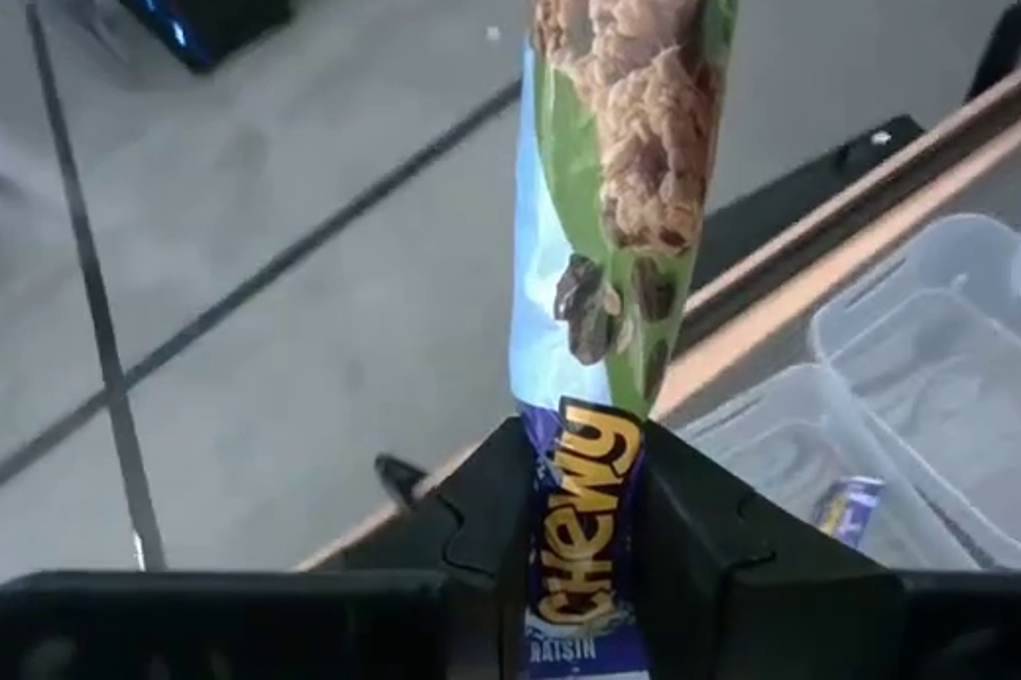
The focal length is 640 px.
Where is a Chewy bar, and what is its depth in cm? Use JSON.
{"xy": [630, 30], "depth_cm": 8.0}
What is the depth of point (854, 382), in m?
0.462
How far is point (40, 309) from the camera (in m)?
2.229
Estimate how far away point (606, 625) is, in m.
0.093
